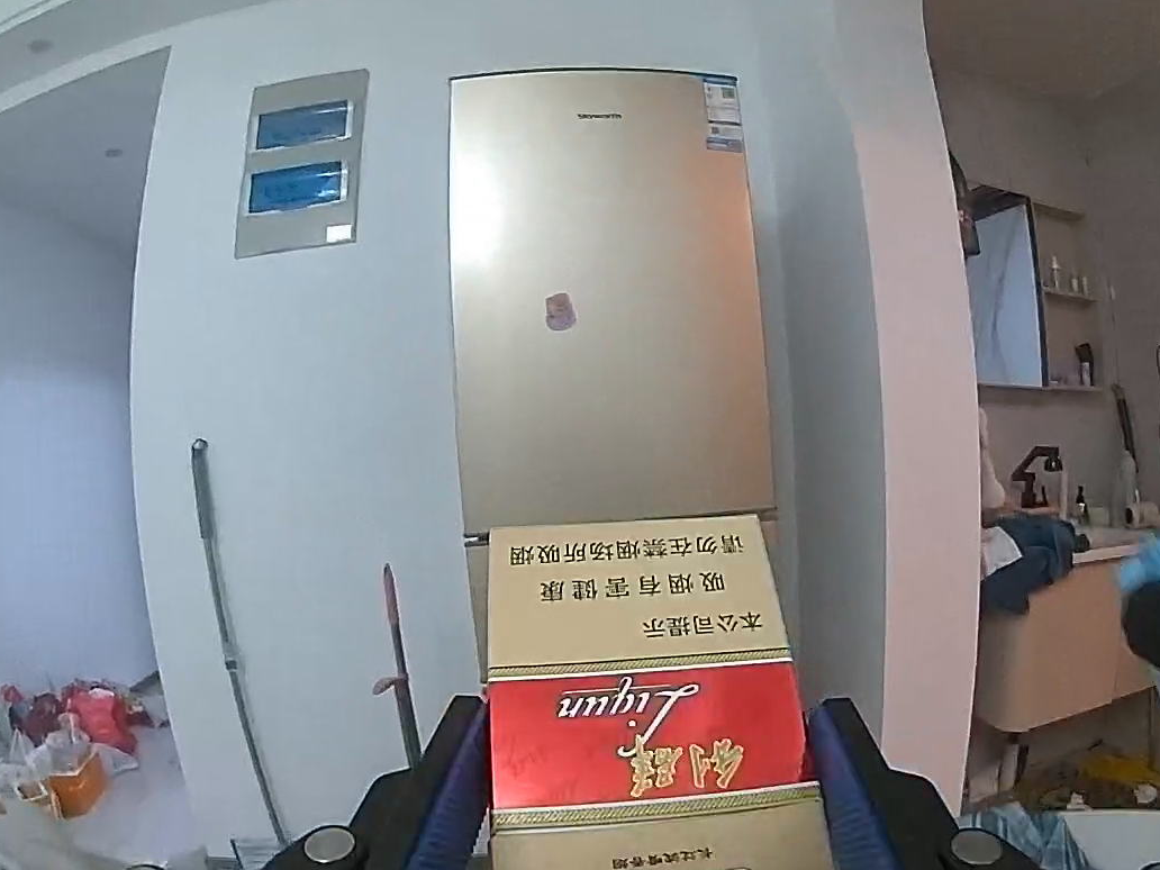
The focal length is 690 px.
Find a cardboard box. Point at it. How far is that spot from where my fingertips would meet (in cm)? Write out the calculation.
Where the fingertips would meet: at (651, 711), depth ≈ 13.1 cm
Cardboard box: at (655, 800), depth ≈ 10.5 cm
Ahead = object depth − fingertip depth = 10.5 − 13.1 = -2.6 cm
Right of the fingertips ≈ 0.1 cm
Down from the fingertips ≈ 0.8 cm
Straight-line distance = √(ahead² + right² + down²) = √((-2.6)² + 0.1² + 0.8²) = 2.7 cm
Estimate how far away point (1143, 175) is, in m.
1.570
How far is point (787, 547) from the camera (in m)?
1.722
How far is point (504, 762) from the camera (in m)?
0.107
